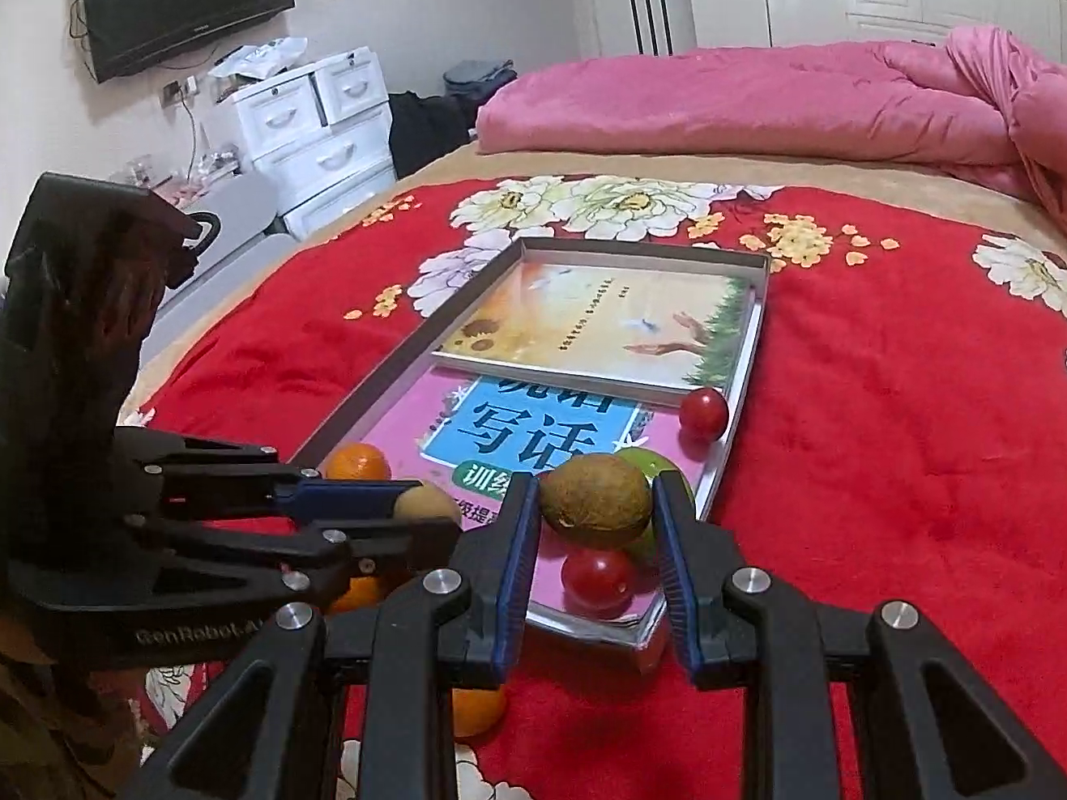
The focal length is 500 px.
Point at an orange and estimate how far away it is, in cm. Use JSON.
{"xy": [359, 461], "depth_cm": 24.2}
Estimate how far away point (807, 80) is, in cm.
63.8
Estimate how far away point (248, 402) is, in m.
0.356
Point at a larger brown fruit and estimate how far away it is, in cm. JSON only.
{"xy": [597, 501], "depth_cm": 11.0}
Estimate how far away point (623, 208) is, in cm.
51.8
